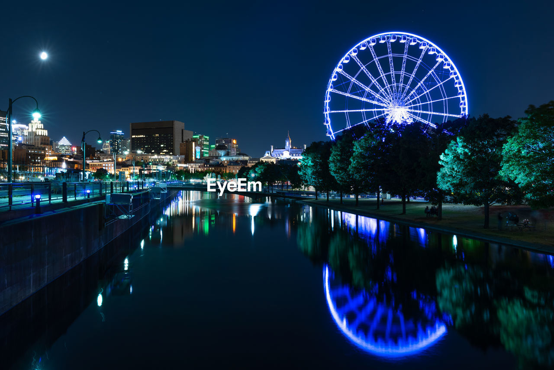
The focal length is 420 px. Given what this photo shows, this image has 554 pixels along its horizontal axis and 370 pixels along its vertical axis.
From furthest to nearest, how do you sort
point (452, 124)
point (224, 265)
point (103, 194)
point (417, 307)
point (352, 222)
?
1. point (452, 124)
2. point (352, 222)
3. point (103, 194)
4. point (224, 265)
5. point (417, 307)

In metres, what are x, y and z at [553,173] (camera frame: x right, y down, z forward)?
(16.46, -0.67, 24.77)

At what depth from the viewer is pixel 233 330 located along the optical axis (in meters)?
12.1

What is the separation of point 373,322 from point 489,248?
15.7 meters

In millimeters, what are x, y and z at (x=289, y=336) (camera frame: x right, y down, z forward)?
(359, 4254, 11695)

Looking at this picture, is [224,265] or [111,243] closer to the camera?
[224,265]

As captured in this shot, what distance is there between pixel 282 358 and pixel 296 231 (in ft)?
82.3

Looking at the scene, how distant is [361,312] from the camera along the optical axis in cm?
1362

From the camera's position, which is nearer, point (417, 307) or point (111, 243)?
point (417, 307)

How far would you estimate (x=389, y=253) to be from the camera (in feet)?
76.9

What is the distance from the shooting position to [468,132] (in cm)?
3347

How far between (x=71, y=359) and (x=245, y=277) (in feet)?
30.3

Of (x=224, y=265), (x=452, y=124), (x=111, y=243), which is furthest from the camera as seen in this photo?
(x=452, y=124)

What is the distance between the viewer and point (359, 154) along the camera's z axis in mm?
54531

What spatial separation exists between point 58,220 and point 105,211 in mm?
9749

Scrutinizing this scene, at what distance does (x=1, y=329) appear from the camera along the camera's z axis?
12180mm

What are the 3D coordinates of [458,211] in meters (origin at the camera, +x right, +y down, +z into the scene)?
(19.69, 2.91, 45.16)

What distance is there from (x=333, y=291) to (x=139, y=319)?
7214mm

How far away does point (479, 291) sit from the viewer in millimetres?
15727

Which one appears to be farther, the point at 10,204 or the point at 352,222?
the point at 352,222

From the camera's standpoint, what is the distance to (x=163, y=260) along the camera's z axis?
2334 cm

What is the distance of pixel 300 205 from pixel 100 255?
158ft

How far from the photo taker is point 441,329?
1206cm
